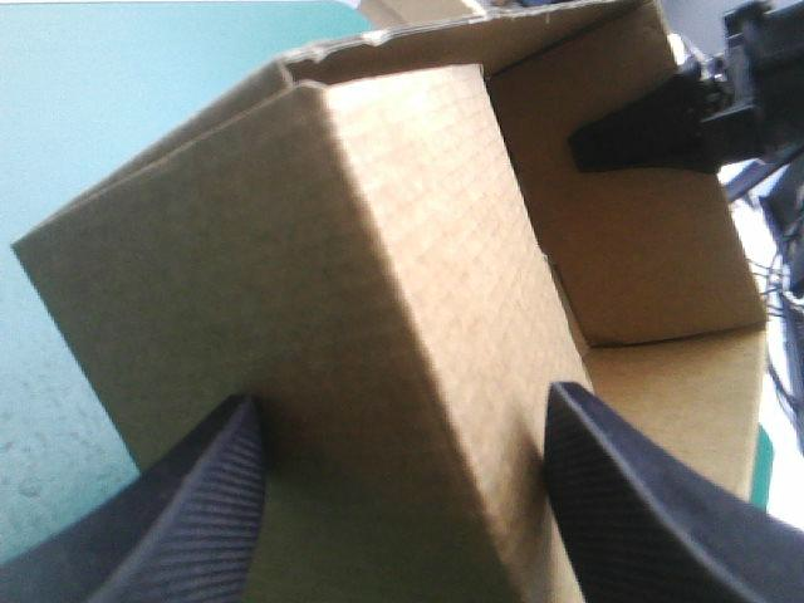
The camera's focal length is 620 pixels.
Input: Give the two-axis move, ignoring depth, that centers the gripper on the box at <369, 244>. Answer in mm.
Output: 6 mm to the left and 43 mm up, then it's aligned.
Input: Could you estimate how far the box at <369, 244> is from the camera? Answer in mm.
Output: The camera is 93 mm from the box at <369, 244>.
